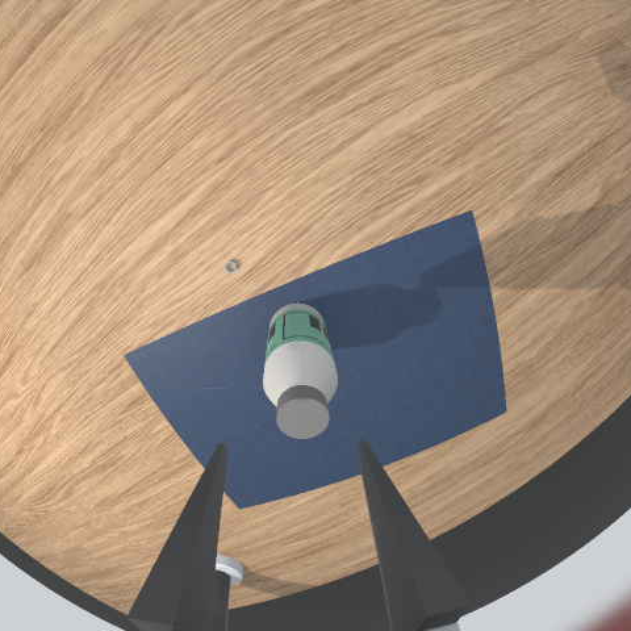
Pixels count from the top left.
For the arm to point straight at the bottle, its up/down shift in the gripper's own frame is 0.3 in up.
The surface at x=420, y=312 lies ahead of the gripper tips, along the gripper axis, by 6.6 in.
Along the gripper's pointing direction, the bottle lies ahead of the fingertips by 2.5 in.
